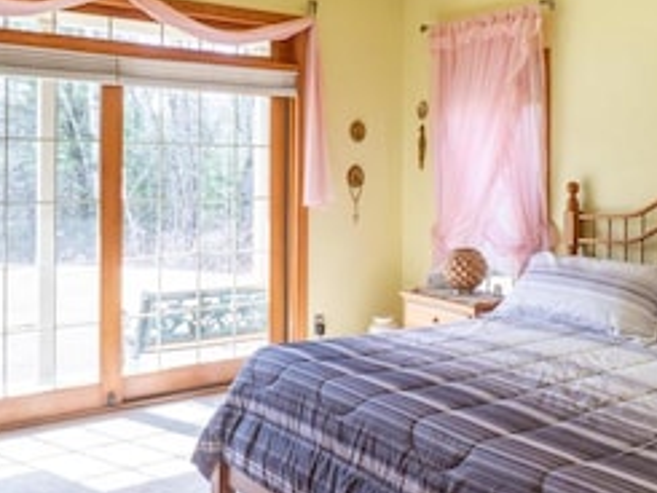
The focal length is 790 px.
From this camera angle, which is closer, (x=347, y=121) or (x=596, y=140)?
(x=596, y=140)

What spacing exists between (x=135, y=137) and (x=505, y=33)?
210 centimetres

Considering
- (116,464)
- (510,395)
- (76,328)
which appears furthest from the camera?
(76,328)

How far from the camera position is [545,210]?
4.14 metres

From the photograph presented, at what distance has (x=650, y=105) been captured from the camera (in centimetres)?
367

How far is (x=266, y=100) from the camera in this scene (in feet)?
16.1

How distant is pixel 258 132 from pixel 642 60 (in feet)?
7.45

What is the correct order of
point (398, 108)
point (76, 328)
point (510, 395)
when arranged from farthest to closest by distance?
point (398, 108) > point (76, 328) > point (510, 395)

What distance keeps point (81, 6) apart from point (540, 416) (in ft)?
10.7

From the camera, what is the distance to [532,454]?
6.19ft

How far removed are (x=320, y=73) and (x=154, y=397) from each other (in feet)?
7.07

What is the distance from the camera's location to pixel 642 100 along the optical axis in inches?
146

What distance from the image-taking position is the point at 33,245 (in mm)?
4259

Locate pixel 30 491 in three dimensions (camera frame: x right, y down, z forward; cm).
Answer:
(-121, 102, 343)

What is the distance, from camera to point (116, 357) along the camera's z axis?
4462 mm

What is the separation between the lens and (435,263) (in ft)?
15.7

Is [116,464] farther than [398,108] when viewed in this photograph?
No

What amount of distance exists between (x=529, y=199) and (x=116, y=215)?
7.29 ft

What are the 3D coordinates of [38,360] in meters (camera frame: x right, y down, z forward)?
(-1.48, 0.59, 4.31)

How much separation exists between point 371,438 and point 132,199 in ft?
8.77

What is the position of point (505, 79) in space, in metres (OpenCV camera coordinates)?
(0.99, -0.92, 4.30)

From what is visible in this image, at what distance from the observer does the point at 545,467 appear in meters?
1.80
